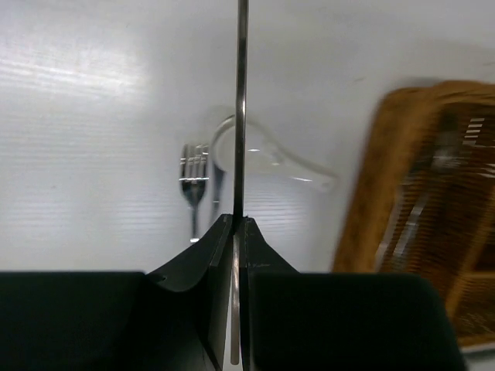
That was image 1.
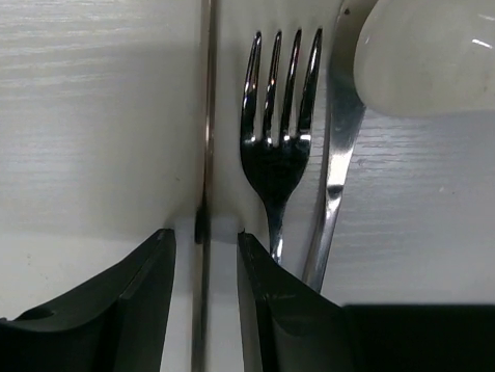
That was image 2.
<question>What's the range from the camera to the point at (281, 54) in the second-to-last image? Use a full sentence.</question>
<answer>The z-distance from the camera to the point at (281, 54) in the second-to-last image is 9.7 inches.</answer>
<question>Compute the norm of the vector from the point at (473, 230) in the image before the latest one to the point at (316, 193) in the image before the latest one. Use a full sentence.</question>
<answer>The Euclidean distance from the point at (473, 230) in the image before the latest one to the point at (316, 193) in the image before the latest one measures 6.4 inches.</answer>
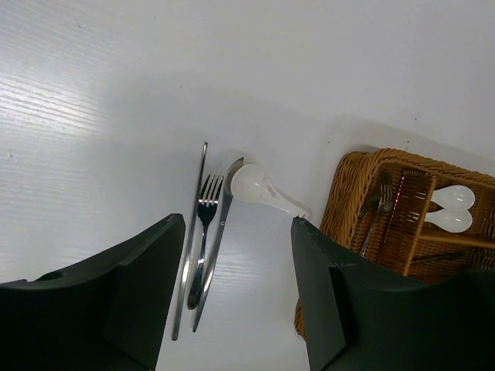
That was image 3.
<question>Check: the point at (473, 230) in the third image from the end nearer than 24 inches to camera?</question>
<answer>yes</answer>
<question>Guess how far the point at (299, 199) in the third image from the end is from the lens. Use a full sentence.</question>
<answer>Along the camera's viewing axis, the point at (299, 199) in the third image from the end is 11.8 inches out.</answer>
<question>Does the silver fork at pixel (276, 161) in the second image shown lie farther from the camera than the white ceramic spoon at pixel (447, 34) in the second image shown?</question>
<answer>yes</answer>
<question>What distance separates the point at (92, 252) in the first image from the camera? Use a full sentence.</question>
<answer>Seen from the camera, the point at (92, 252) in the first image lies at a depth of 10.6 inches.</answer>
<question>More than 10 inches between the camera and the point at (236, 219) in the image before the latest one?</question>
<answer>no</answer>
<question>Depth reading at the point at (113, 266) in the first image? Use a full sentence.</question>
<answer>From the lens, the point at (113, 266) in the first image is about 10.9 inches away.</answer>
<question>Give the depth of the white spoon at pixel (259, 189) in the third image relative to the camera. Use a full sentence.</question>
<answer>The white spoon at pixel (259, 189) in the third image has a depth from the camera of 13.8 inches.</answer>
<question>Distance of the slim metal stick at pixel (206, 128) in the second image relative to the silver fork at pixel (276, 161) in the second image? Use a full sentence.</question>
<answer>Taking depth into account, the silver fork at pixel (276, 161) in the second image and the slim metal stick at pixel (206, 128) in the second image are 1.0 inches apart.</answer>
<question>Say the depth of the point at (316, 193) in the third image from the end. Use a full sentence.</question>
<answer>The image puts the point at (316, 193) in the third image from the end at a depth of 12.0 inches.</answer>
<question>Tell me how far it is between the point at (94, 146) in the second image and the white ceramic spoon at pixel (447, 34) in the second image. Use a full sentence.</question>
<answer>As the crow flies, the point at (94, 146) in the second image to the white ceramic spoon at pixel (447, 34) in the second image is 4.1 inches.</answer>
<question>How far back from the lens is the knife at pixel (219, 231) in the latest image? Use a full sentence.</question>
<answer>The knife at pixel (219, 231) in the latest image is at a depth of 13.8 inches.</answer>
